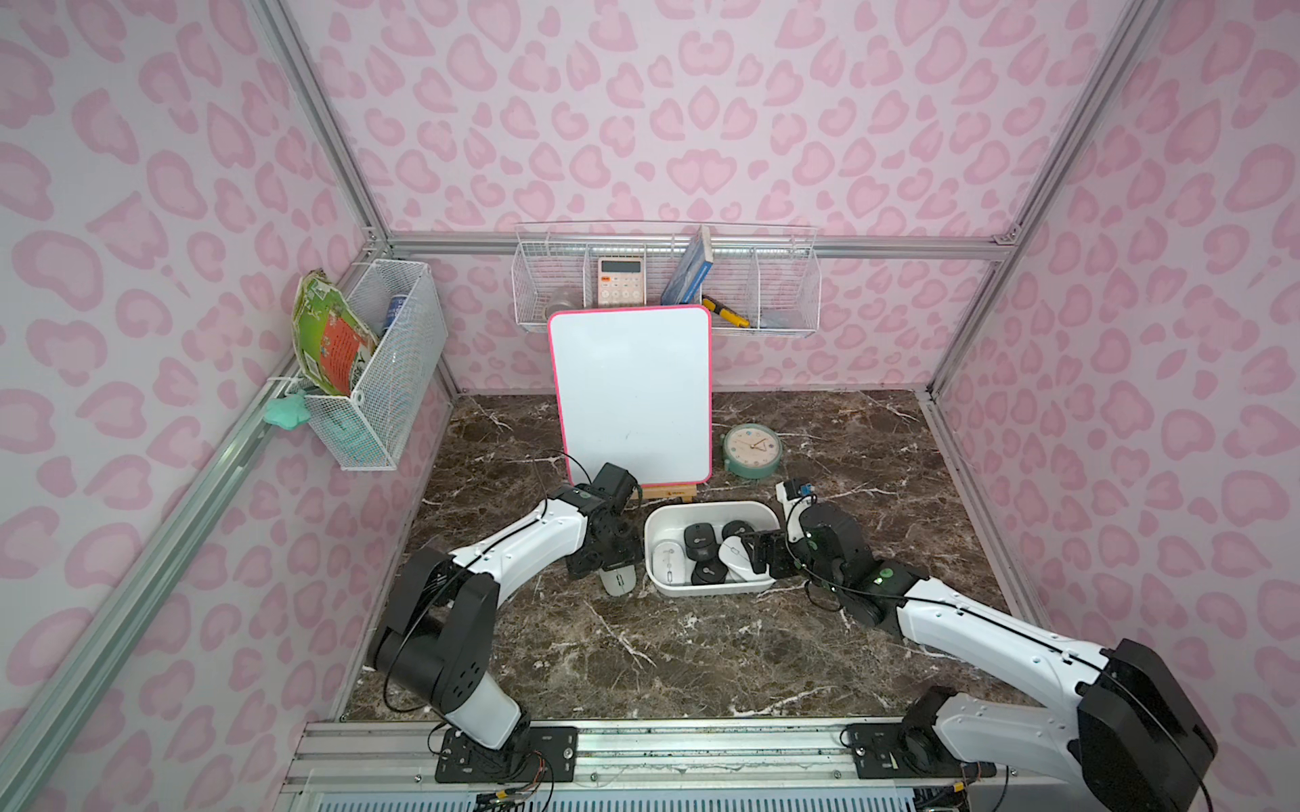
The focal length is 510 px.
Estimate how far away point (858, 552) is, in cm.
64.1
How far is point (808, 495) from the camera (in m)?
0.737
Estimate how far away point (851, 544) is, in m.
0.635
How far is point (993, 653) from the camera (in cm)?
49.4
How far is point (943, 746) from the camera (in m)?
0.632
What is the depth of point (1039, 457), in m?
0.954
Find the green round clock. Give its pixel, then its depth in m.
(751, 450), 1.083 m
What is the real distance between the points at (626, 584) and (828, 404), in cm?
64.5
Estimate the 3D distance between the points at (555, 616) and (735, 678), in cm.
32.3
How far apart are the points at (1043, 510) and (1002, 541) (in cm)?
11.2
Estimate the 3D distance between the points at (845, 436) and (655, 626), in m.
0.594
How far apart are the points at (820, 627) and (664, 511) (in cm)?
33.5
